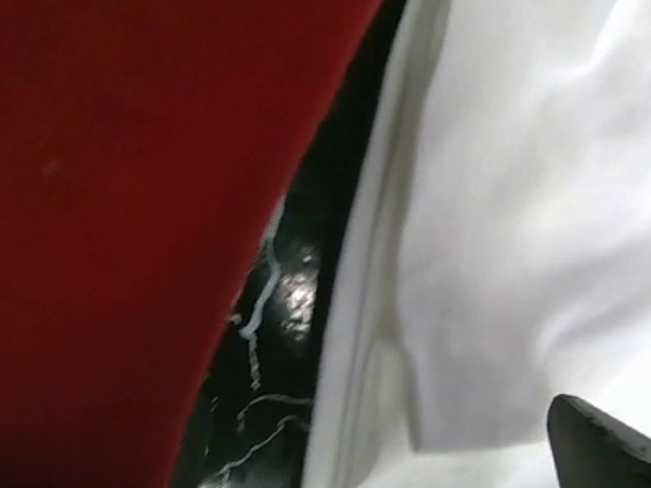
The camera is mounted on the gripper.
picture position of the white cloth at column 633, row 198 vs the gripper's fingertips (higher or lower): higher
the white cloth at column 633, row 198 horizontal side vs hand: right
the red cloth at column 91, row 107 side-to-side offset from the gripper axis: 2.5 centimetres left
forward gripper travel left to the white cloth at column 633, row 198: 5.4 centimetres
